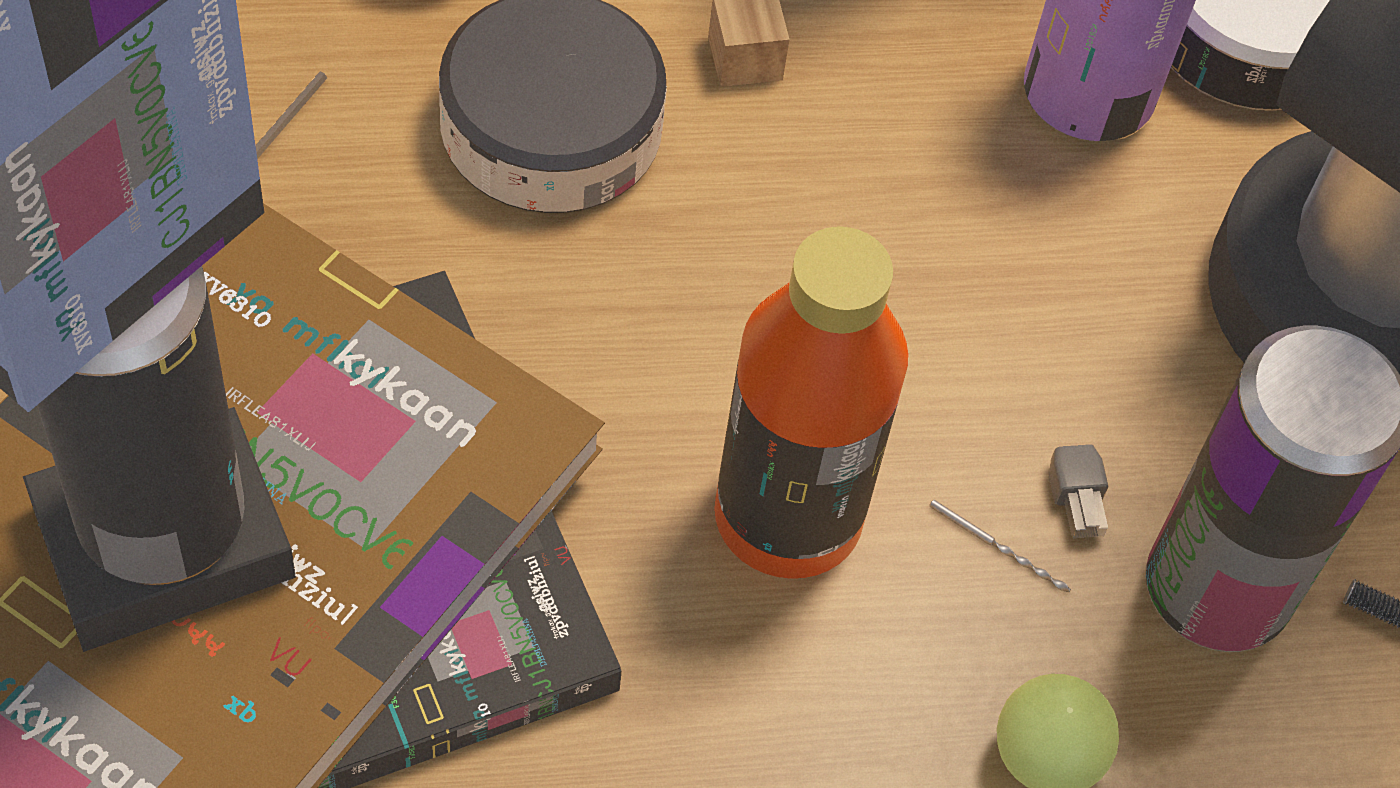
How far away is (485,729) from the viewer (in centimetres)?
80.6

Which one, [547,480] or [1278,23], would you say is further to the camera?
[1278,23]

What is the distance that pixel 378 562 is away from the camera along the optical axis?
80.3 cm

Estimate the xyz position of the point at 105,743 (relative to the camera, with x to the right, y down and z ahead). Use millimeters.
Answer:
(-185, 109, 764)

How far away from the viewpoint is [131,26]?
1.887ft

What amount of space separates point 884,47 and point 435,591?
0.313 m

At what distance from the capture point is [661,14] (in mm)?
977

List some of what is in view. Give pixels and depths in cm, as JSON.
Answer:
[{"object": "cube", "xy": [748, 41], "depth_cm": 94.1}, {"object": "bottle", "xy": [812, 409], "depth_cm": 75.8}]

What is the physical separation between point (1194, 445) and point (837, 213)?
16.0 cm

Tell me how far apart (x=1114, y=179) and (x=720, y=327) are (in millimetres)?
171

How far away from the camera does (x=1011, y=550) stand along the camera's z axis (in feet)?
2.824

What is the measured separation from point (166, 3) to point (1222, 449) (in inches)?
14.26

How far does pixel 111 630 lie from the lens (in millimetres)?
775

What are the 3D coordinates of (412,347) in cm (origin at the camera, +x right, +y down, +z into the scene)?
(-9.9, -1.6, 84.7)

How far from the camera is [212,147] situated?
638 millimetres

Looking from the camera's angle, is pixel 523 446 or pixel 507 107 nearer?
pixel 523 446

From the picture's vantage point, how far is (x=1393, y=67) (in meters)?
0.786

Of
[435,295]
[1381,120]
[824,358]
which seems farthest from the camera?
[435,295]
